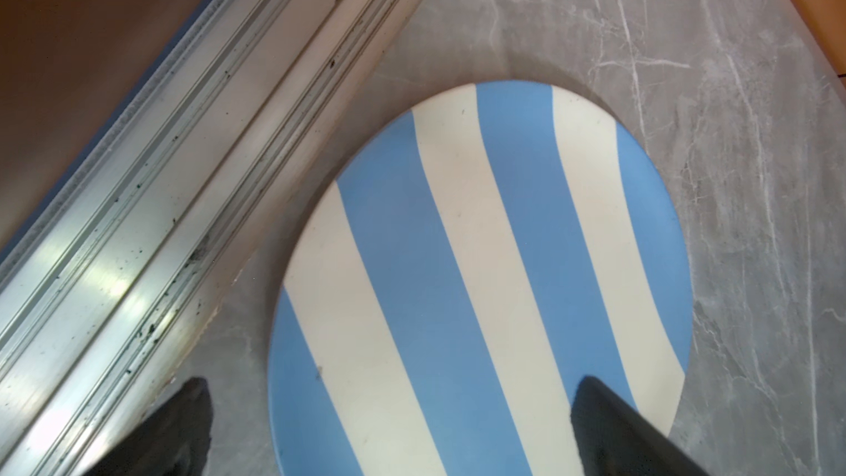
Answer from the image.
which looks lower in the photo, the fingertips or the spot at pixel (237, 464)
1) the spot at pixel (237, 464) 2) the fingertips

1

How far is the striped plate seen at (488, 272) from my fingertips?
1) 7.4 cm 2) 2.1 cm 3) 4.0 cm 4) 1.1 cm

1

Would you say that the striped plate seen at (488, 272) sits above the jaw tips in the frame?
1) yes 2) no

1

